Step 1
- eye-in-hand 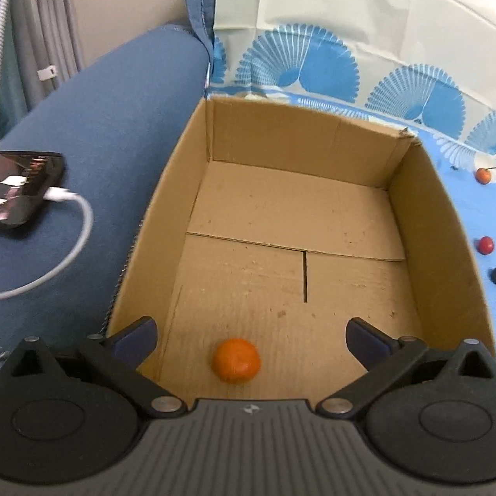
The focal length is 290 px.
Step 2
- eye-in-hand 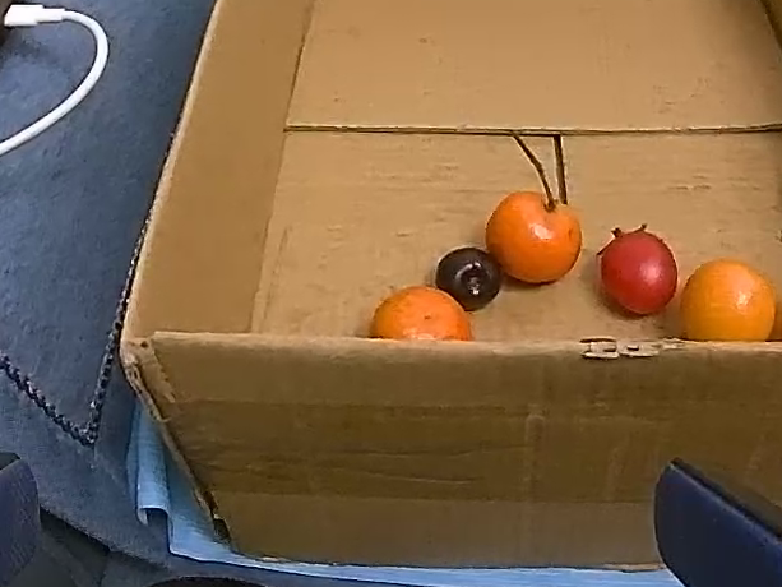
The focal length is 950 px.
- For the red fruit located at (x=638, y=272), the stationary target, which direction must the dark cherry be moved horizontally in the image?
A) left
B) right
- B)
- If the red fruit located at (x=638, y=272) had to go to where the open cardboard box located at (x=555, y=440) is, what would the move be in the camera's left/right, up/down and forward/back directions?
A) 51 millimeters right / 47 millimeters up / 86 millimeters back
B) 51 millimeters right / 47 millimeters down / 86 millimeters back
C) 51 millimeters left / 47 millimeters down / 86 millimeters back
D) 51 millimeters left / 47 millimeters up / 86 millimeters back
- C)
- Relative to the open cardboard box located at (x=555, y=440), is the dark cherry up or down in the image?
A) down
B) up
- B)
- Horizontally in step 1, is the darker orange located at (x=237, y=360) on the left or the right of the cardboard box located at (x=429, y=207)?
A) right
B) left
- B)
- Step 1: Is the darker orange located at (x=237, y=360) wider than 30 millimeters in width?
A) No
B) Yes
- B)
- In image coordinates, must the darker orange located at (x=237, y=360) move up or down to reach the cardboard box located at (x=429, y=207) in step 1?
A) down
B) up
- B)
